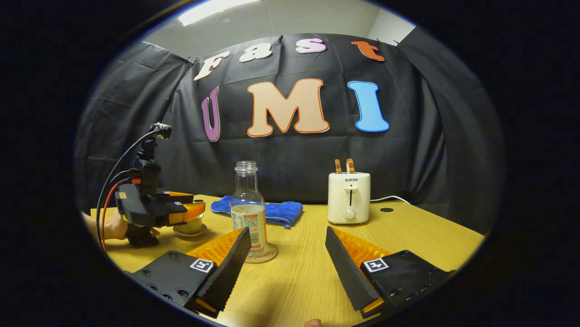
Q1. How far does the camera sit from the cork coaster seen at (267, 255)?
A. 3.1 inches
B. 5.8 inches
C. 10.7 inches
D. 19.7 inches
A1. C

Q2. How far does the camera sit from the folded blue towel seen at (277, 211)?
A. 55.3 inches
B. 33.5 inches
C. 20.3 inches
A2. C

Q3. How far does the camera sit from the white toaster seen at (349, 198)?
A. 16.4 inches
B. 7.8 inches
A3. A

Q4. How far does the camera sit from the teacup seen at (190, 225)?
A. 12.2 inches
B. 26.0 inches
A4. A

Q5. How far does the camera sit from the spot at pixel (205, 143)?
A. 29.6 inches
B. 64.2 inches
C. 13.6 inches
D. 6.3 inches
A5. A

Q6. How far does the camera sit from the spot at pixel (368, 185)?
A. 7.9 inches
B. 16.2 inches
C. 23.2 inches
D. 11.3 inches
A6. B

